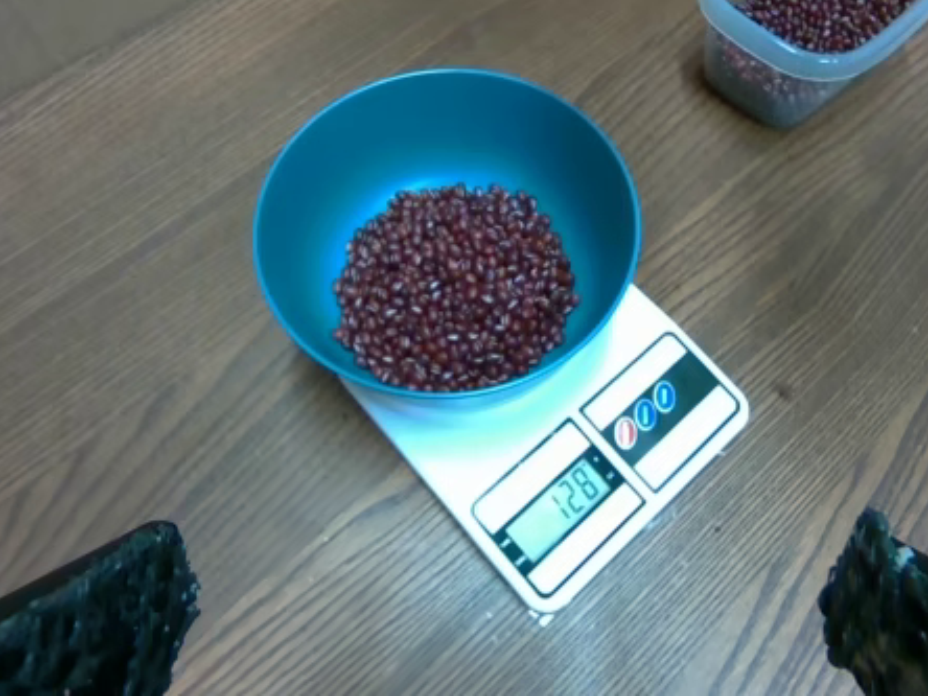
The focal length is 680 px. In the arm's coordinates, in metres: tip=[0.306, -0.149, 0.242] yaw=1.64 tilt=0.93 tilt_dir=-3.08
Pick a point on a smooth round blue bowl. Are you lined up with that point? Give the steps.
Smooth round blue bowl: pixel (439, 128)
Spot straight below the gripper: (510, 634)
Offset right in the image ≈ -0.043 m
Offset up in the image ≈ 0.238 m
Image right, in the arm's axes = (cos(yaw), sin(yaw)) = (cos(1.64), sin(1.64)) = (-0.069, 0.998)
Image up, in the arm's axes = (-sin(yaw), cos(yaw)) = (-0.998, -0.069)
Move = offset right × image right + offset up × image up = -0.043 × (-0.069, 0.998) + 0.238 × (-0.998, -0.069) = (-0.235, -0.059) m
Goal = tip + move = (0.306, -0.149) + (-0.235, -0.059) = (0.071, -0.208) m
Length of the move = √((-0.235)² + (-0.059)²) = 0.242 m
Lined up (within 0.02 m)? 0.242 ≥ 0.02, so no
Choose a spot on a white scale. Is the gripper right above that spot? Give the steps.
White scale: pixel (554, 465)
Spot straight below the gripper: (510, 634)
Offset right in the image ≈ 0.020 m
Offset up in the image ≈ 0.075 m
Image right, in the arm's axes = (cos(yaw), sin(yaw)) = (cos(1.64), sin(1.64)) = (-0.069, 0.998)
Image up, in the arm's axes = (-sin(yaw), cos(yaw)) = (-0.998, -0.069)
Move = offset right × image right + offset up × image up = 0.020 × (-0.069, 0.998) + 0.075 × (-0.998, -0.069) = (-0.076, 0.015) m
Goal = tip + move = (0.306, -0.149) + (-0.076, 0.015) = (0.230, -0.134) m
Length of the move = √((-0.076)² + 0.015²) = 0.077 m
Lined up (within 0.02 m)? 0.077 ≥ 0.02, so no
